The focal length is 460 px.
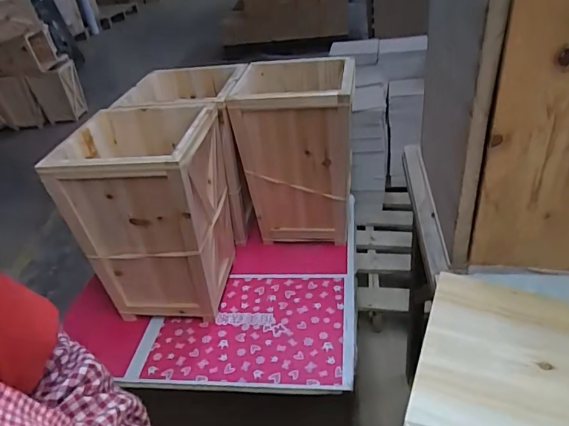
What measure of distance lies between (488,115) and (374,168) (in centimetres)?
118.7

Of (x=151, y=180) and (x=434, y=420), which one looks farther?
(x=151, y=180)

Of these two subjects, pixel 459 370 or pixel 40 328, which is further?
pixel 459 370

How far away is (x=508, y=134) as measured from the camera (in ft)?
1.564

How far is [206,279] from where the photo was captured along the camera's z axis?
2.814ft

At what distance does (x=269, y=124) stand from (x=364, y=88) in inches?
26.21

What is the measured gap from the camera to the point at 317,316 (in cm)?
91.6

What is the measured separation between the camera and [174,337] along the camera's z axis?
2.979ft

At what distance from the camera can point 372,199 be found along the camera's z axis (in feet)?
5.717

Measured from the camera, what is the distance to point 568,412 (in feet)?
1.305

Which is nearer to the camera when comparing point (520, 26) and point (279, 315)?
point (520, 26)

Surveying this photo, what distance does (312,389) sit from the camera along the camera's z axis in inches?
30.83

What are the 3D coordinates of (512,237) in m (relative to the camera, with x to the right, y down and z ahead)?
(0.277, 0.030, 0.552)

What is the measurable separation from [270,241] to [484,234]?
0.626m

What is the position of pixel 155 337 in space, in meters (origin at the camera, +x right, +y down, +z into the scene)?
(-0.259, 0.249, 0.913)

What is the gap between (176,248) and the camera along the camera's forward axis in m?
0.805

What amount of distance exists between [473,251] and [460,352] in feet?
0.527

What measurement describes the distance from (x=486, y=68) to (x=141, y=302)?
748 mm

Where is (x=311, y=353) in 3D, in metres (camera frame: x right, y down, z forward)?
(0.049, 0.258, 0.836)

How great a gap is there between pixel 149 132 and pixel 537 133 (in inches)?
29.29

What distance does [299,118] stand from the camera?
0.907 metres

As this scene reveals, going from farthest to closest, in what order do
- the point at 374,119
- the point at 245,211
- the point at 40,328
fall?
the point at 374,119 → the point at 245,211 → the point at 40,328

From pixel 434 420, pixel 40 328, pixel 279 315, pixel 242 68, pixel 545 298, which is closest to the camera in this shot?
pixel 40 328
